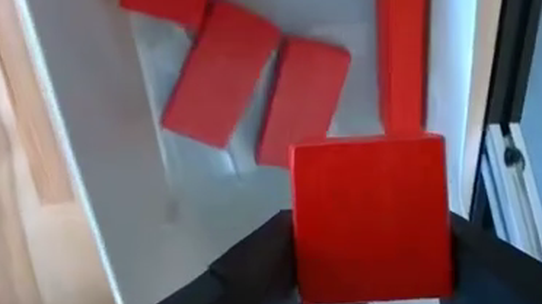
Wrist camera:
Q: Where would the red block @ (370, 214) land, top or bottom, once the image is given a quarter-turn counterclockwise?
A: top
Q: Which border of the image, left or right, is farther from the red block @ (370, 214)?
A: left
